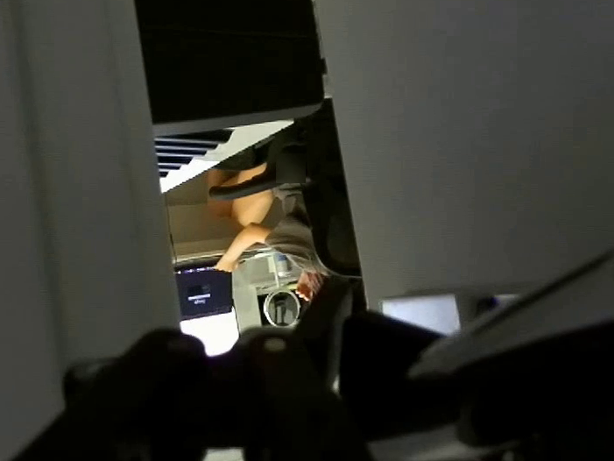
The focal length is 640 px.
- Compare the point at (43, 312) with the person: which one is closer to the camera?
= point at (43, 312)
- Distance of the point at (227, 210) from the lens, in m? Leave out the unit.
= 2.803
- How far are the point at (109, 184) and the point at (330, 220) from each other, in m? Leave out the unit.
= 2.101
